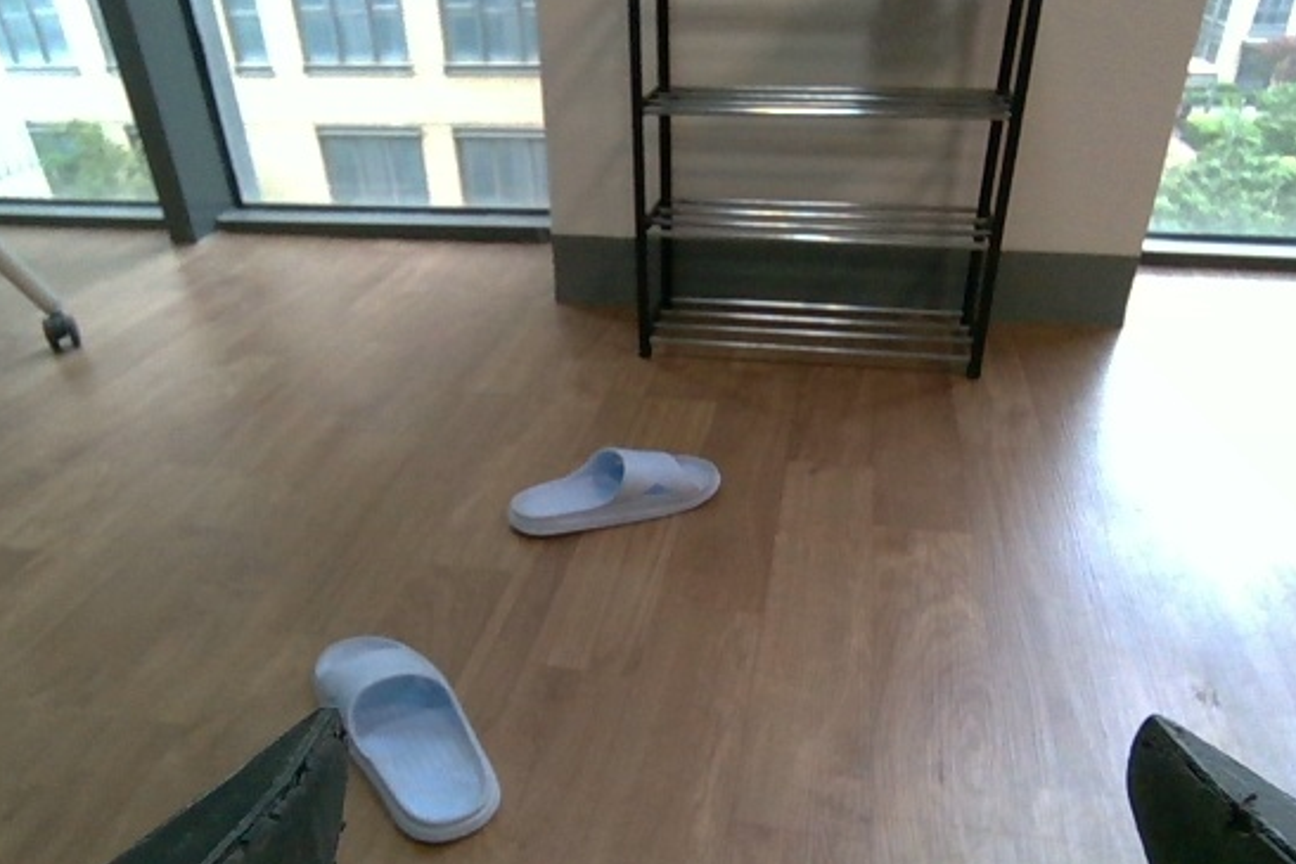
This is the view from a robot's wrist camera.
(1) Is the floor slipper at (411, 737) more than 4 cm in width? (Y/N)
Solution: Y
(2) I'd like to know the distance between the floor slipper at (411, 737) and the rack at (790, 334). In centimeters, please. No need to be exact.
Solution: 99 cm
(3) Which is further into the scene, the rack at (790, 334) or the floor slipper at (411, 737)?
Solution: the rack
